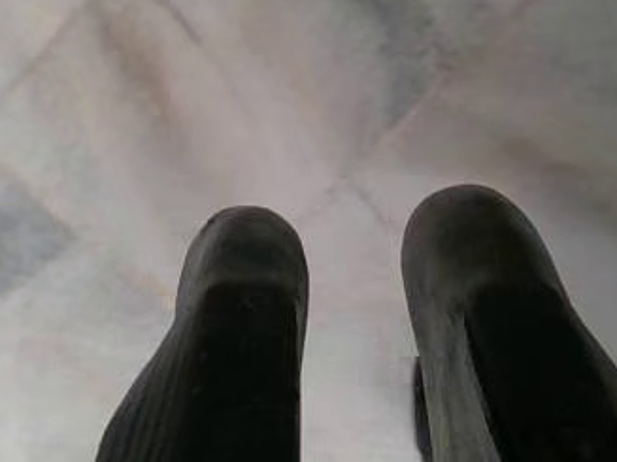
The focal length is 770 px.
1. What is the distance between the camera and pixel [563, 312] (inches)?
about 2.9 inches
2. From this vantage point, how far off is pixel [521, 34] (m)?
about 0.652 meters
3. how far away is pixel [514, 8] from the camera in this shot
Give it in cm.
about 65.2 centimeters
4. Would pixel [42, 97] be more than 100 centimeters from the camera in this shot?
no
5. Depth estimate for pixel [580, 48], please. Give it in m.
about 0.649 meters
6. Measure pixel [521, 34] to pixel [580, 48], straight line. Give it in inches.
about 2.0 inches
